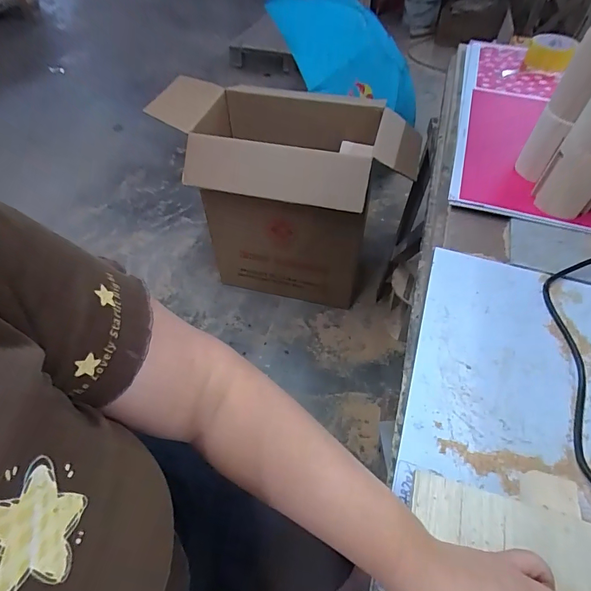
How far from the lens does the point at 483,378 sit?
1.382 ft

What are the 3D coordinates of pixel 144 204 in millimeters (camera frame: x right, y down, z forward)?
(-677, -405, 1730)

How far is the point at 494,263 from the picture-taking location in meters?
0.53

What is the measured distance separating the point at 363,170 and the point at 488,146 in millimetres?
287

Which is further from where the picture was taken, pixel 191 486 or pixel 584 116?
pixel 584 116

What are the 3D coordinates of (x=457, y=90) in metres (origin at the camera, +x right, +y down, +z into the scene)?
(0.436, -0.553, 1.042)

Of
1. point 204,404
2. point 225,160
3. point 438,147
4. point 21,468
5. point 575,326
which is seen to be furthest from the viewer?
point 225,160

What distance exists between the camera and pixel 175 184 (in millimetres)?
1922

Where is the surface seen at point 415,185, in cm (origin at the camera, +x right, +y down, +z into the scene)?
(31.6, -28.9, 101.8)

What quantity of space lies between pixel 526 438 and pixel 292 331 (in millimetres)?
987

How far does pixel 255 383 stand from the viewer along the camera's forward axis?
0.945 ft

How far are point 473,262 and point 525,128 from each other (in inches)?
21.58

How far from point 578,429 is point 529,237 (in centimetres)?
28.4

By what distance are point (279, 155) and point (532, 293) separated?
25.74 inches

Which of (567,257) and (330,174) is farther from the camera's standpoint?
(330,174)

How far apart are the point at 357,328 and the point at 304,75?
98.8 centimetres

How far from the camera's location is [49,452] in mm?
165

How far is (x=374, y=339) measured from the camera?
1284mm

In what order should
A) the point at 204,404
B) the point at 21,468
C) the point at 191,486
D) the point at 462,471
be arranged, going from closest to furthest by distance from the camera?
1. the point at 21,468
2. the point at 204,404
3. the point at 462,471
4. the point at 191,486

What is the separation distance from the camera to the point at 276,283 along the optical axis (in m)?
1.36

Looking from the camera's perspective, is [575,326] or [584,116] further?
[584,116]

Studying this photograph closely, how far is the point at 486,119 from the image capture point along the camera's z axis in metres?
0.92

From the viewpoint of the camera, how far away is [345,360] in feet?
4.06
